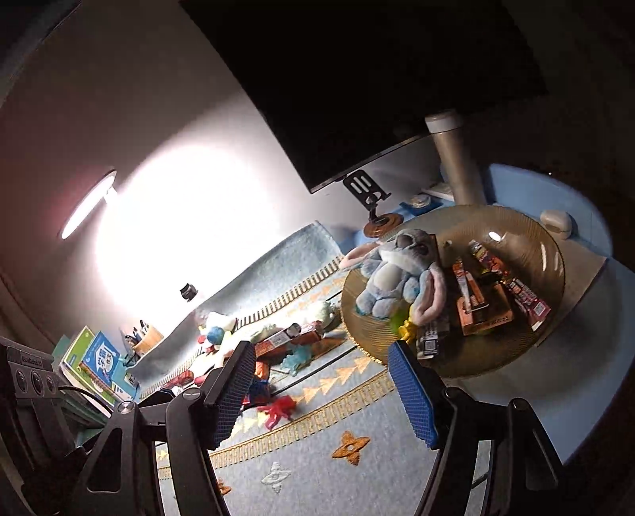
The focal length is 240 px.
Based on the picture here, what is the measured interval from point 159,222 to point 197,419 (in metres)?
0.54

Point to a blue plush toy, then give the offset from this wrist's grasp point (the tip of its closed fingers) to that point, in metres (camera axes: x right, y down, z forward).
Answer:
(393, 274), offset (0.086, -0.042, 0.152)

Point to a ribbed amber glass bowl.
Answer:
(528, 254)

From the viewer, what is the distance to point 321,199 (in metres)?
0.52

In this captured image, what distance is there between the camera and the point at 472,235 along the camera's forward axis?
298 millimetres

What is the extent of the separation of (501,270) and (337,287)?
0.28 metres

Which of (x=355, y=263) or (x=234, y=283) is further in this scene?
(x=234, y=283)

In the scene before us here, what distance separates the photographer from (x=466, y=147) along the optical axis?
1.047 feet

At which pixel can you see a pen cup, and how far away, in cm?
(147, 341), 48.7 cm

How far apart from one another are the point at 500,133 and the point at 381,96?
46.1cm

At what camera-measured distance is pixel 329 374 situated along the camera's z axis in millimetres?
307

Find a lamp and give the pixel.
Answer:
(87, 206)

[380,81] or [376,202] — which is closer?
[380,81]

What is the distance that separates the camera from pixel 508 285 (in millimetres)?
203

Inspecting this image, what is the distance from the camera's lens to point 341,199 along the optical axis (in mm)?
530

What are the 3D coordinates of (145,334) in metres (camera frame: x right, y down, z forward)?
(-0.451, 0.141, 0.498)

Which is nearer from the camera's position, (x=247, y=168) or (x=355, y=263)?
(x=355, y=263)

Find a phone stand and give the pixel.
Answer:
[369,199]

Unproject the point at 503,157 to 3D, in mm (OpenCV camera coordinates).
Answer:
(507, -338, 472)

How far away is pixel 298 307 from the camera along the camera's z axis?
1.498 feet

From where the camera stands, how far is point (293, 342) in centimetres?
34.4

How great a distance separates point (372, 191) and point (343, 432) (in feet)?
1.47
